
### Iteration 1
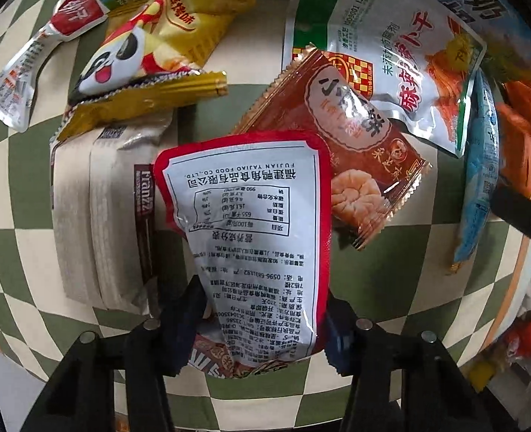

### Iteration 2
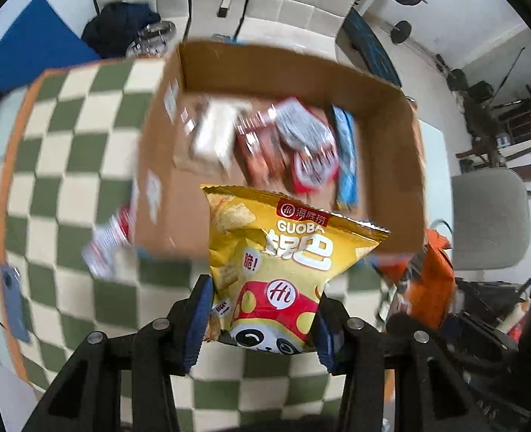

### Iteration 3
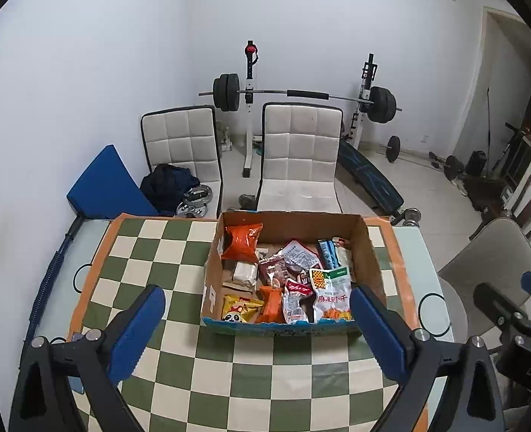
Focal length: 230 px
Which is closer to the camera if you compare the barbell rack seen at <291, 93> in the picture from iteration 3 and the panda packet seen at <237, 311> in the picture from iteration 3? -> panda packet
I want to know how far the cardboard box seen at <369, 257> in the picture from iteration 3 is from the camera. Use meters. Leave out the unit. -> 0.454
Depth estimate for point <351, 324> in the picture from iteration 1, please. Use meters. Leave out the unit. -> 0.078
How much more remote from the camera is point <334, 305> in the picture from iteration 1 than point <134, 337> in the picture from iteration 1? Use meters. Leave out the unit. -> 0.027
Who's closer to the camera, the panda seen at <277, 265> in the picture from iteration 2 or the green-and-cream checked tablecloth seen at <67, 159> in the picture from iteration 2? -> panda
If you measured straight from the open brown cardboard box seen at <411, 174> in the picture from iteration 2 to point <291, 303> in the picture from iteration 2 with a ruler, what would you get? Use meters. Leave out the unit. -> 0.287
